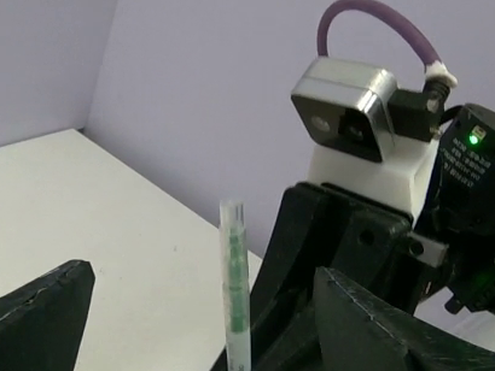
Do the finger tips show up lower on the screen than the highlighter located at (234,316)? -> Nope.
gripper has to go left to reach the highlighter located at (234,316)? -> Nope.
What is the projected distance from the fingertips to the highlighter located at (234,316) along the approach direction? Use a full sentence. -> Along the gripper's pointing direction, the highlighter located at (234,316) lies ahead of the fingertips by 0.7 cm.
